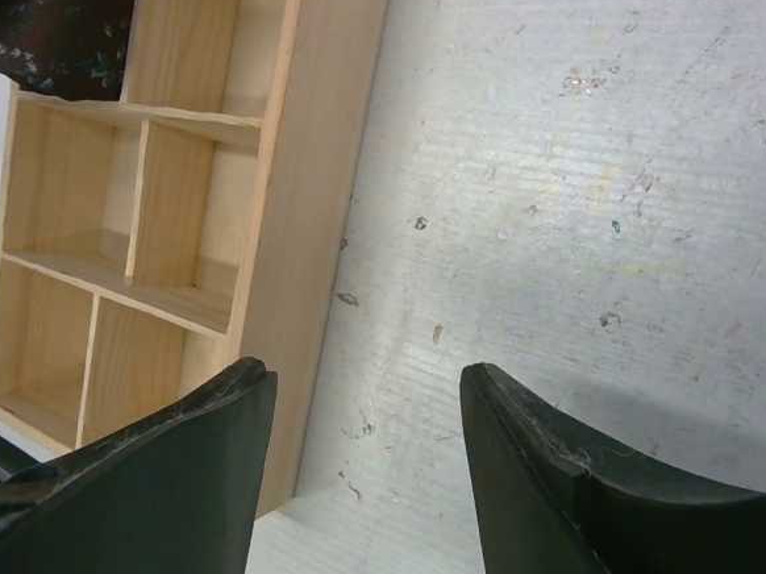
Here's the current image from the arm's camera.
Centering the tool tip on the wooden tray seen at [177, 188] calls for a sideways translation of 3.4 inches left.
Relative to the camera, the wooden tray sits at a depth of 10.1 inches.
